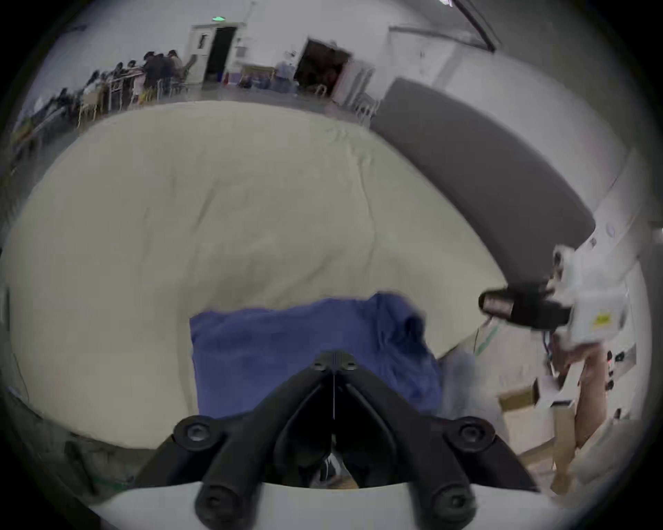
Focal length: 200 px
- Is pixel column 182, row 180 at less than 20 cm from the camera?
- no
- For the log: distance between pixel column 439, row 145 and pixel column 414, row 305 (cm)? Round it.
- 93 cm
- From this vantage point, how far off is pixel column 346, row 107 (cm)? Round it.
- 479 cm
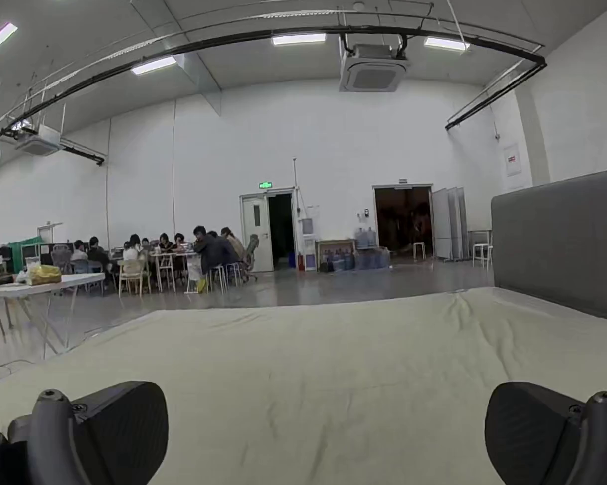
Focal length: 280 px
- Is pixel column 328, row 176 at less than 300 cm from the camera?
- no
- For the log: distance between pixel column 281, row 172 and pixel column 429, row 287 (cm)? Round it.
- 481 cm
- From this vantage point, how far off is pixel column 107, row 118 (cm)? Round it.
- 724 cm
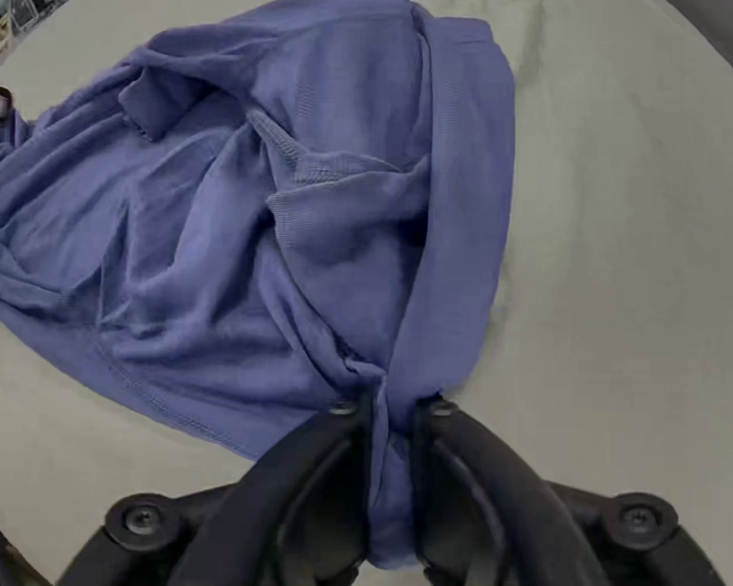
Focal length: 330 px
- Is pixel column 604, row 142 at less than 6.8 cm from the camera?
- no
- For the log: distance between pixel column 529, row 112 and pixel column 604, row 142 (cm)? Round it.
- 5 cm
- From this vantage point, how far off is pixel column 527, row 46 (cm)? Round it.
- 19 cm
